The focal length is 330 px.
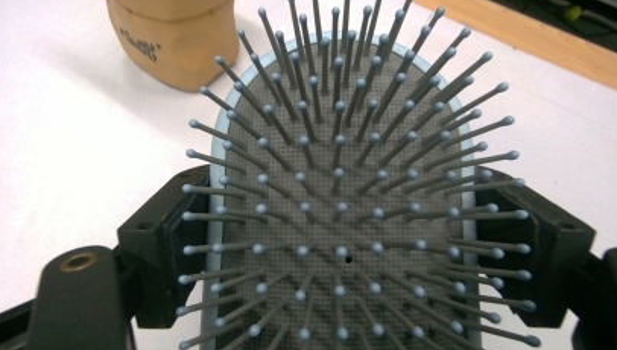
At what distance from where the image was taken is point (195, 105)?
0.758ft

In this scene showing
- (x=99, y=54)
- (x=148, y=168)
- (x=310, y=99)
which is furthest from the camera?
(x=99, y=54)

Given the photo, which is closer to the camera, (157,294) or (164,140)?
(157,294)

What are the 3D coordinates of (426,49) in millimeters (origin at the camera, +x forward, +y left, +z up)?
(282, -101, 107)

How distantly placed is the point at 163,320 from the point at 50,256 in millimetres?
149

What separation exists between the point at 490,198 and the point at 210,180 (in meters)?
0.07

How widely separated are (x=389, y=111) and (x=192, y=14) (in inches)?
6.11

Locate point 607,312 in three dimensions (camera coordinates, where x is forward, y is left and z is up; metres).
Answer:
(0.056, -0.051, -0.024)

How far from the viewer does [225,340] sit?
75 mm

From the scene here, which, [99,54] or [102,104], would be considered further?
[99,54]

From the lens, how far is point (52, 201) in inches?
7.39

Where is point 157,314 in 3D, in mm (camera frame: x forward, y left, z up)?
(67, 31, -28)

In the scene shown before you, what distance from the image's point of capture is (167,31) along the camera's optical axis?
0.634ft

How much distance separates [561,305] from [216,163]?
3.24 inches

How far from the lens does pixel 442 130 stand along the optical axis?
0.257 feet

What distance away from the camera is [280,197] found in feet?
0.27

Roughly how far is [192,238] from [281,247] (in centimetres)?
2.1

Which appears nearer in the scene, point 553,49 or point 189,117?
point 189,117

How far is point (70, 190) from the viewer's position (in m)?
0.19

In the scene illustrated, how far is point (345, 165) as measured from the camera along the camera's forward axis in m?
0.08

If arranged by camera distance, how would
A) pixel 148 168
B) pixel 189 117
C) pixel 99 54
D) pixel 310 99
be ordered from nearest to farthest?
pixel 310 99
pixel 148 168
pixel 189 117
pixel 99 54

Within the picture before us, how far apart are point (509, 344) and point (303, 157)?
162 mm

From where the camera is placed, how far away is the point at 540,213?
0.225 ft
